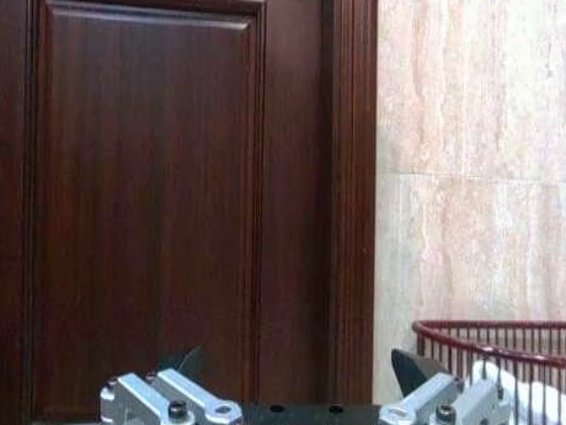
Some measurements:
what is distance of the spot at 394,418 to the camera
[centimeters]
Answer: Roughly 12.8 centimeters.
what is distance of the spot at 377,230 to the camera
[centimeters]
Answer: Roughly 71.8 centimeters.
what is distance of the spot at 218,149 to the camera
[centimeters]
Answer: Roughly 78.6 centimeters.
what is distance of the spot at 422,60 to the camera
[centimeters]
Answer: Roughly 74.3 centimeters.
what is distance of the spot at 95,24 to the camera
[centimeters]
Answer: Roughly 75.9 centimeters.
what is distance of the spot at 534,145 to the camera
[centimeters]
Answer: Roughly 76.8 centimeters.
